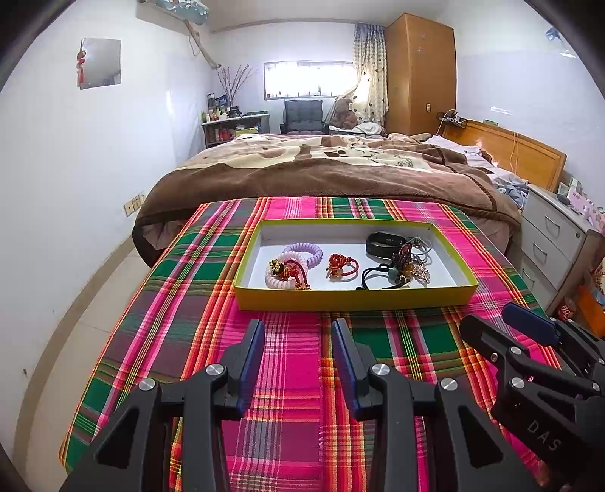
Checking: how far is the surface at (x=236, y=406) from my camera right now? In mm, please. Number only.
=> 64
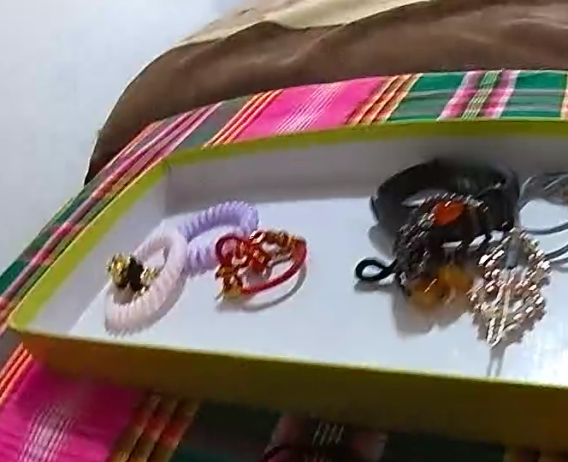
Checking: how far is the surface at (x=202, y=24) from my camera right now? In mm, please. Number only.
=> 2088
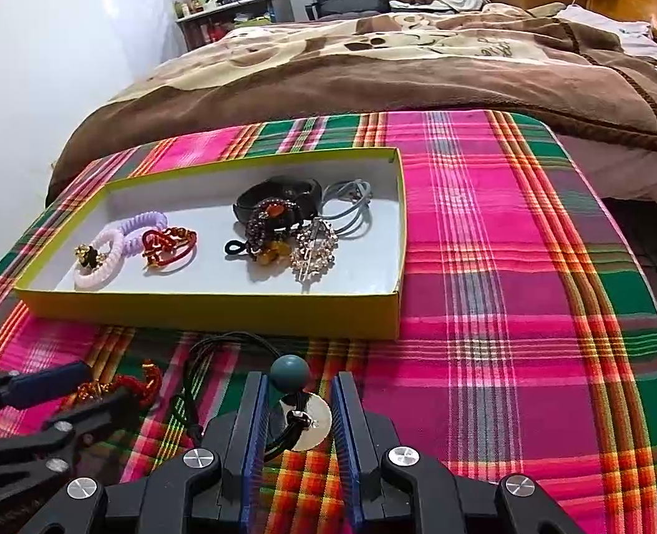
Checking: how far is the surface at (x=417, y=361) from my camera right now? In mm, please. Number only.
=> 178
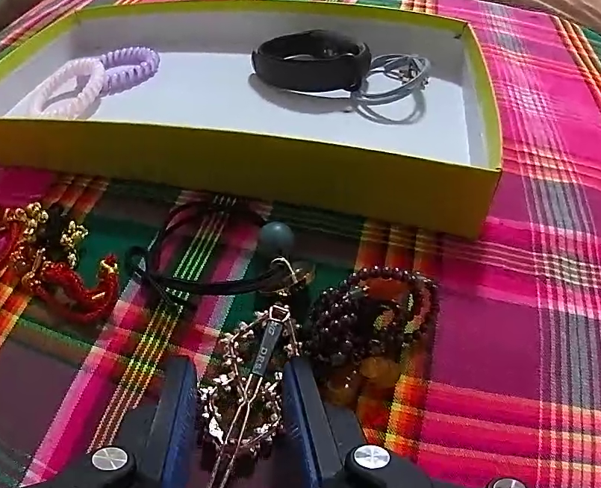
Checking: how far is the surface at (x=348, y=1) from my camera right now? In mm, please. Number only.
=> 346
